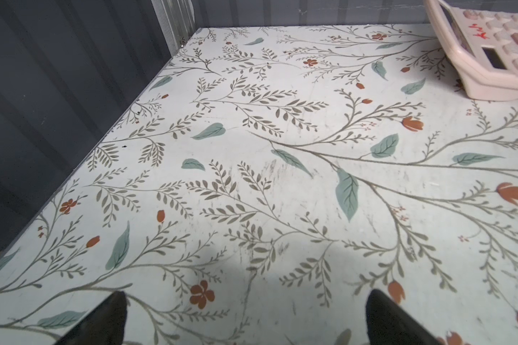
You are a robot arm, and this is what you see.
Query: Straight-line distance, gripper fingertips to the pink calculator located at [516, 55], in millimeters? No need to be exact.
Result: The pink calculator located at [516, 55] lies roughly 278 millimeters from the fingertips.
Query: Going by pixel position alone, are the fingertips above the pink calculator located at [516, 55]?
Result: No.
